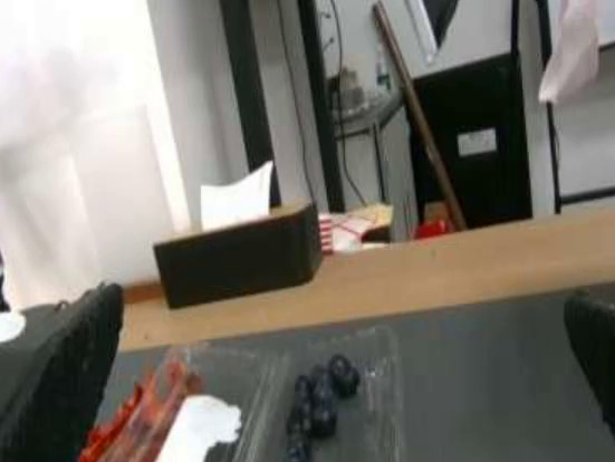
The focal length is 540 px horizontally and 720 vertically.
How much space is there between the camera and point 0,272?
83.5cm

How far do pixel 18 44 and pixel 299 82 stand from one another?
615 mm

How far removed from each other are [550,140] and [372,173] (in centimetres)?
103.2

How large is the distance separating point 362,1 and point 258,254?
210.4 centimetres

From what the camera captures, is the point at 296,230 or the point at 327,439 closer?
the point at 327,439

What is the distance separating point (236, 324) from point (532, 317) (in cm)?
35.3

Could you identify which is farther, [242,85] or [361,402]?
[242,85]

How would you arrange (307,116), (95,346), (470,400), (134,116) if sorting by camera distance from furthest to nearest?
(307,116), (134,116), (470,400), (95,346)

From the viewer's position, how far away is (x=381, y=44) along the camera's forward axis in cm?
267.0

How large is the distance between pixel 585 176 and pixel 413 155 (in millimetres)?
822

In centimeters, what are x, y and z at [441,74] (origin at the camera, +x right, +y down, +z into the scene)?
(65.6, -57.4, 271.5)

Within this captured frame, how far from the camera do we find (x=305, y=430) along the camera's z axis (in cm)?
40.9

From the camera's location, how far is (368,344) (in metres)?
0.521

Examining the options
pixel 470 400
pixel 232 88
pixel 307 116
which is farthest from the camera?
pixel 307 116

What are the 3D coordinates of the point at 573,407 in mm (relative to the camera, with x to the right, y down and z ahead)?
(182, 91, 368)

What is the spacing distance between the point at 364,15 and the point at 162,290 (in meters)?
2.038

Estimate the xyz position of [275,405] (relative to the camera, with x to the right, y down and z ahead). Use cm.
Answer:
(-2.9, 11.5, 46.6)

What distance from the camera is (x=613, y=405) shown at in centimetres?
10.9

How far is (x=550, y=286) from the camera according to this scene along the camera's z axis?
54.5 centimetres

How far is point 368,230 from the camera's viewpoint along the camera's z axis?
4.305 feet

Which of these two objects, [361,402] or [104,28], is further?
[104,28]

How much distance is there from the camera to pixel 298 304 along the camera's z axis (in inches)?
26.91

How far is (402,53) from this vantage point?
268.4 centimetres
